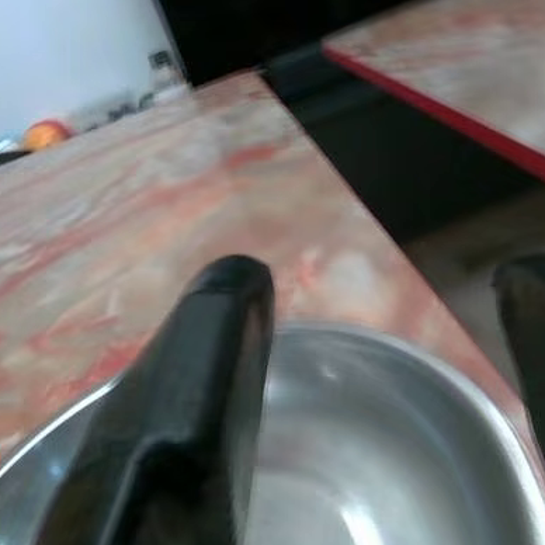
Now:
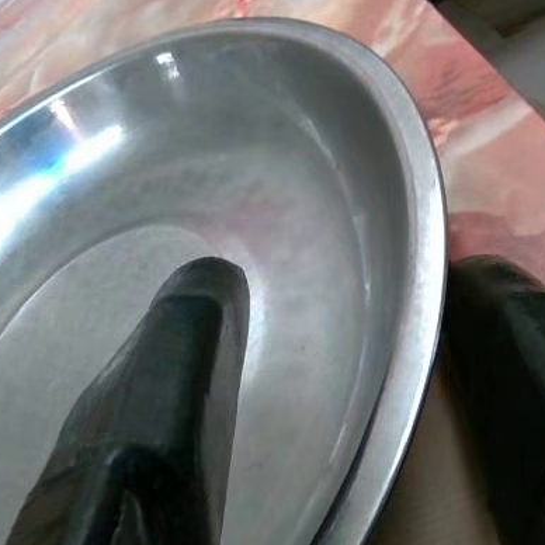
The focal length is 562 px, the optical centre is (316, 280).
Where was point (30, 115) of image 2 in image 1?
hidden
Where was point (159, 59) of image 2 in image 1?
hidden
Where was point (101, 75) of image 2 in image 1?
hidden
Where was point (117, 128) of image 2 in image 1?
hidden
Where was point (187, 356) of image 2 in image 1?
on the gripper
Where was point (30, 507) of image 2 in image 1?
on the gripper
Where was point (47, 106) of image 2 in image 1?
hidden
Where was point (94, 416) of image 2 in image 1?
on the gripper
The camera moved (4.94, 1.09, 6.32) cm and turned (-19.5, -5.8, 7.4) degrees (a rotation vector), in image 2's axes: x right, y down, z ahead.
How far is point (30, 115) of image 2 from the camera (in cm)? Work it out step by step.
In image 1: hidden, so can't triangulate
Depth ≈ 18.6 cm
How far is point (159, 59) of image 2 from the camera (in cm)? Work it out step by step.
In image 1: hidden, so can't triangulate
Depth ≈ 17.2 cm
